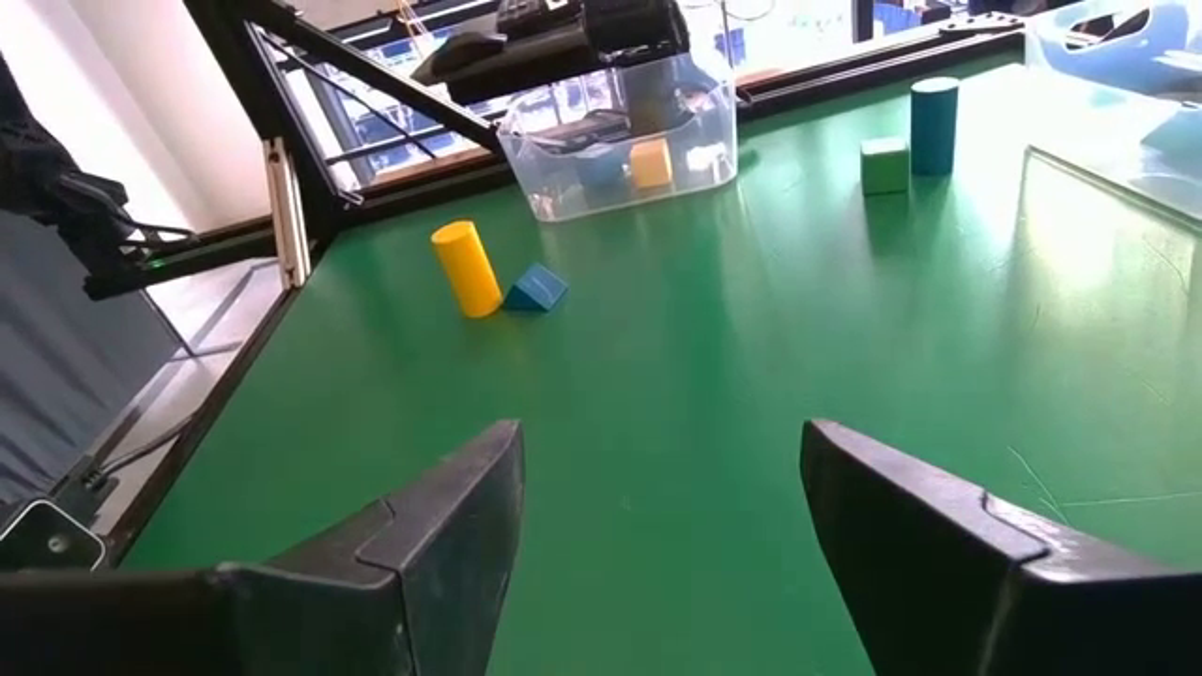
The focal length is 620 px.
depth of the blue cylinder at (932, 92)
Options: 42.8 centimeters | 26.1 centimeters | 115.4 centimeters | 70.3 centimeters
42.8 centimeters
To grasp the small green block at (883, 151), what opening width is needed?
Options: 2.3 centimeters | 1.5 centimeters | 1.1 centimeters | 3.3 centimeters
3.3 centimeters
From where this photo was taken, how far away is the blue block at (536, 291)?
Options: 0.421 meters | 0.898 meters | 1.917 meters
0.421 meters
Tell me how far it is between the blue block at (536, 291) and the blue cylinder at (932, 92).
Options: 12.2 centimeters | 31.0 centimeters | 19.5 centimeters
31.0 centimeters
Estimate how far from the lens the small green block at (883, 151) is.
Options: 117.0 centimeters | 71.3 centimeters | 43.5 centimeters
43.5 centimeters
